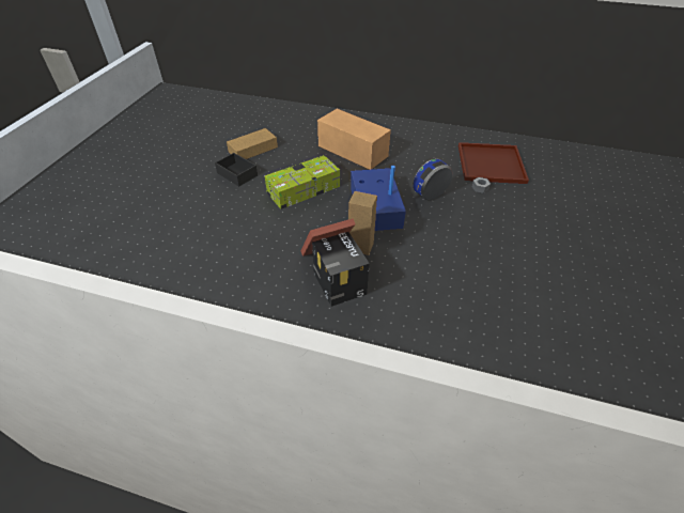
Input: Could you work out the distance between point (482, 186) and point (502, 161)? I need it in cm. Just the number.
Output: 14
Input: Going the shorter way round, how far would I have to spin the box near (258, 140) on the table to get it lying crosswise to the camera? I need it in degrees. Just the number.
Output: 37
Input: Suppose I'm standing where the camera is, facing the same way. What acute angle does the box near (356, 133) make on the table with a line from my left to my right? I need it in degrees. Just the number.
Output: 39
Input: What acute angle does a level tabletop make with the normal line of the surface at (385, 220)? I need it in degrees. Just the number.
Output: 0
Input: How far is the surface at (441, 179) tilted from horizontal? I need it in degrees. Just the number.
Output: 90
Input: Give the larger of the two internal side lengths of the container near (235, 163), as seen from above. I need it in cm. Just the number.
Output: 8
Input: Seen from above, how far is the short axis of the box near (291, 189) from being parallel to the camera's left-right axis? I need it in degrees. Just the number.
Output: 57
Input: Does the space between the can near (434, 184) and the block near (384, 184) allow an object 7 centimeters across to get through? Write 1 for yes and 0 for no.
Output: 0
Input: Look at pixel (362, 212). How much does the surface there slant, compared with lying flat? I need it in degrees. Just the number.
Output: 89
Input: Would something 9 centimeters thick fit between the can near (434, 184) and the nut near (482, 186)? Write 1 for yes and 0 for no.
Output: 0
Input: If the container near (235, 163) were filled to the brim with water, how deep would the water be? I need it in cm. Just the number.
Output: 3
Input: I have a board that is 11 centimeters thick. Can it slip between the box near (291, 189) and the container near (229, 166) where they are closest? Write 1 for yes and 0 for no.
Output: 0
